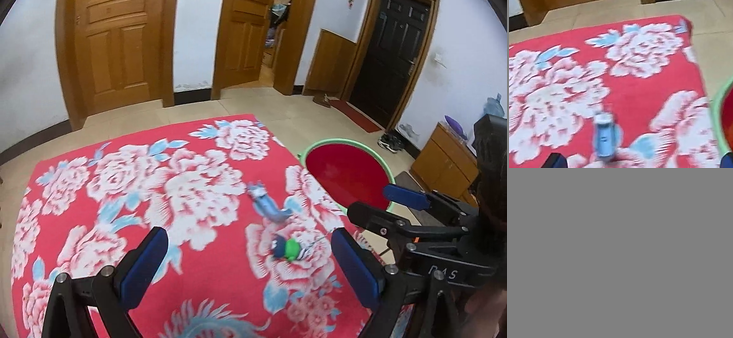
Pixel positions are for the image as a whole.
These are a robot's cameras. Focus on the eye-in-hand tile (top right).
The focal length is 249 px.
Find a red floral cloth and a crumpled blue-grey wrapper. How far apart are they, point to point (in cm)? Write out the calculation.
Red floral cloth: at (512, 93), depth ≈ 33.6 cm
Crumpled blue-grey wrapper: at (604, 136), depth ≈ 25.8 cm
Difference in the image plane ≈ 16.0 cm
Depth difference = 33.6 - 25.8 = 7.8 cm
Distance = sqrt(difference in the image plane^2 + depth difference^2) = sqrt(16.0^2 + 7.8^2) = 17.8 cm
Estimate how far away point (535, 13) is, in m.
1.72
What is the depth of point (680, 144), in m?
0.24
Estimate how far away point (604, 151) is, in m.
0.24
